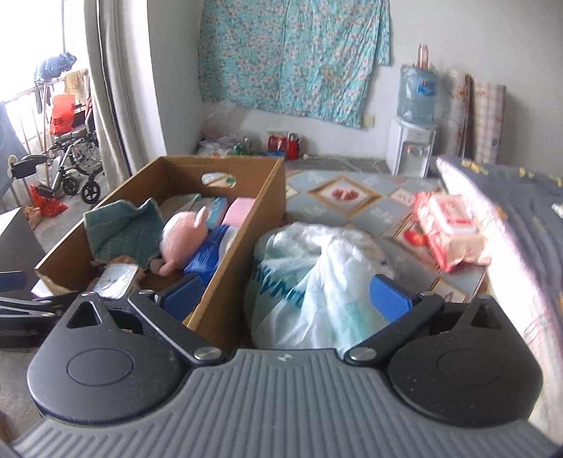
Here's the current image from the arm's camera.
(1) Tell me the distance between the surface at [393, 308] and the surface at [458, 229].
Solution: 15.7 inches.
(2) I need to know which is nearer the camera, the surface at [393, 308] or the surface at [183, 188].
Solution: The surface at [393, 308].
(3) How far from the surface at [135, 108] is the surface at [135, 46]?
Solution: 16.2 inches.
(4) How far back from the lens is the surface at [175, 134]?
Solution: 63.7 inches.
